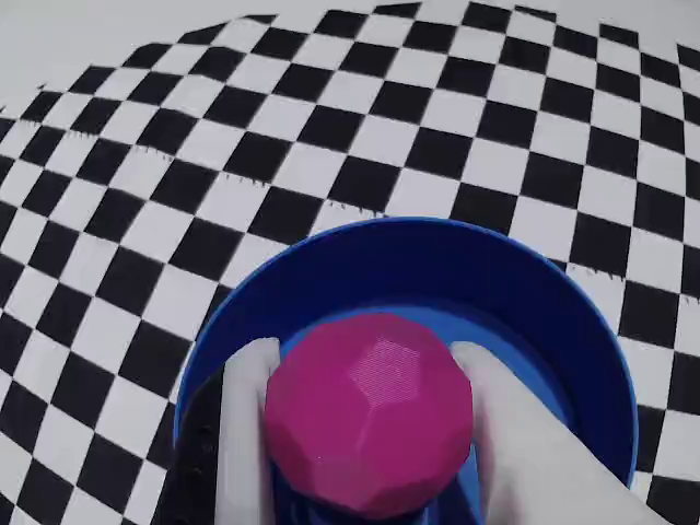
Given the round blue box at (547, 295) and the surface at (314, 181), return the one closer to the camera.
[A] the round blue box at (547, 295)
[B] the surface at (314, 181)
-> A
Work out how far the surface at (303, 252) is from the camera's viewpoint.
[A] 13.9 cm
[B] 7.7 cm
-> A
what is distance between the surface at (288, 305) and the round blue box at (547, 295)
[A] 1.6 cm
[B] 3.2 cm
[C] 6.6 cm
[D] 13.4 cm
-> C
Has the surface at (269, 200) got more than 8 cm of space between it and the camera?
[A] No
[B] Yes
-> B
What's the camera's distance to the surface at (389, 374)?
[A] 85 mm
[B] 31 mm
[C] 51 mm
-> A
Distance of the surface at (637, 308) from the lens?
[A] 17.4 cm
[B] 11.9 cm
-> A
